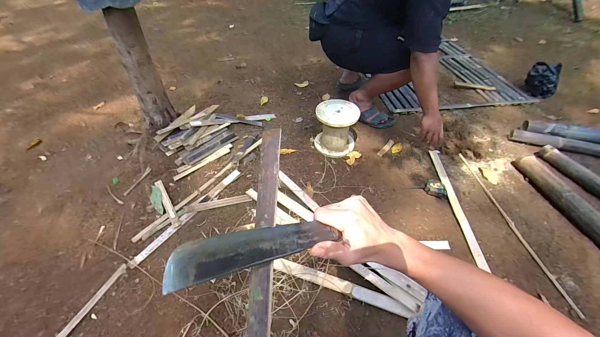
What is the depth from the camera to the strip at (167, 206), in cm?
98.9
